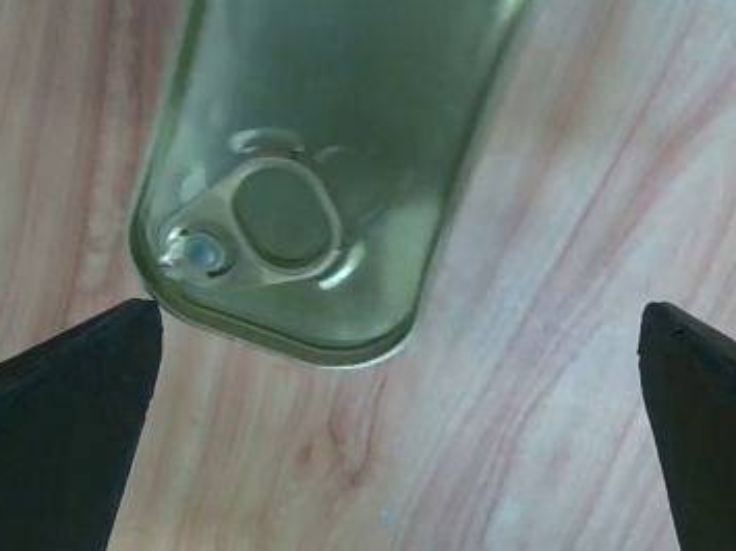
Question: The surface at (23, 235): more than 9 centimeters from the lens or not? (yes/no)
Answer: Yes.

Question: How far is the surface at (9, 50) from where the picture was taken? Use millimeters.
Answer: 188 millimeters.

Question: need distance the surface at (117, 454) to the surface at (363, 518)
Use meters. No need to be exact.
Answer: 0.11 meters.

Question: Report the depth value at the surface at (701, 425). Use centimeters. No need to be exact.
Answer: 12 centimeters.

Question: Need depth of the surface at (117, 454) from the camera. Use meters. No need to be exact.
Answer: 0.14 meters.

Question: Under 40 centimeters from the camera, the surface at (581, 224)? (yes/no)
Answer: Yes.

